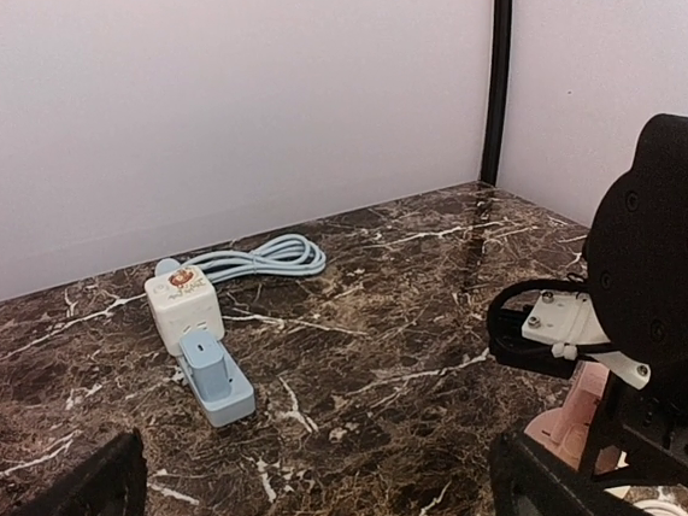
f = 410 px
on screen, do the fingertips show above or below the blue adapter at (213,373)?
below
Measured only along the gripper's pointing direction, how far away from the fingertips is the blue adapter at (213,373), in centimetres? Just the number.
16.7
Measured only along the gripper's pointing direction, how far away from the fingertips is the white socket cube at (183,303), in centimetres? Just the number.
22.1
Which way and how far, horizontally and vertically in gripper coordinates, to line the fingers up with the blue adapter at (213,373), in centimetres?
7.9 left / 12.4 down
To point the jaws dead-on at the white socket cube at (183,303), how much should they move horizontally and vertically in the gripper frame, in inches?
4.5 left / 3.8 down
